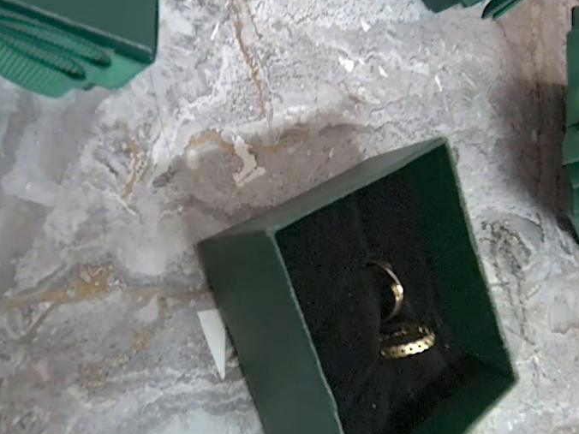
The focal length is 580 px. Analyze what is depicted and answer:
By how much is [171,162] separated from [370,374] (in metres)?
0.084

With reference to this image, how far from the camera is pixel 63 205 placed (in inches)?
5.31

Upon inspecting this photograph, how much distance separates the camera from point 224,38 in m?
0.173

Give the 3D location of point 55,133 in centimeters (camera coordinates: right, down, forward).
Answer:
(-5.7, -1.8, 13.6)

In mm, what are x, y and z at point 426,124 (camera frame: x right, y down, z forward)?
(54, -34, 233)

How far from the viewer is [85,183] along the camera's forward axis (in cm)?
13.9

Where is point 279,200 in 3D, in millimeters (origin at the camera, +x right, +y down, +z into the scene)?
(-4, -4, 179)

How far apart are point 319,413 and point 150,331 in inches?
1.84

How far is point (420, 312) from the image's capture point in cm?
19.3

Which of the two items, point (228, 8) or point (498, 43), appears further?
point (498, 43)

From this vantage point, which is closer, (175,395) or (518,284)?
(175,395)

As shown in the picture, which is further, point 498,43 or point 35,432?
point 498,43

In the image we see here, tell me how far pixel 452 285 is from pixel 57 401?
12.8 centimetres

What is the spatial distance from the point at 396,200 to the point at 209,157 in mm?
67

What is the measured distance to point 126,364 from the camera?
14.0 centimetres

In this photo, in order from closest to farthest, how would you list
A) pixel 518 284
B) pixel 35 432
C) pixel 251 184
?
pixel 35 432
pixel 251 184
pixel 518 284

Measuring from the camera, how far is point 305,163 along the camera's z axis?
0.188 meters

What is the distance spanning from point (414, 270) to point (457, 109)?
85mm

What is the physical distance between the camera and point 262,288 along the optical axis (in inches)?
5.60

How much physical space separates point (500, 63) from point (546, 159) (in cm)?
5.3

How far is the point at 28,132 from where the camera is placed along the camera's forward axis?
0.132m

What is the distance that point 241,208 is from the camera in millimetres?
169

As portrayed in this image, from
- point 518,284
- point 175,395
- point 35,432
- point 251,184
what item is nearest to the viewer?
point 35,432
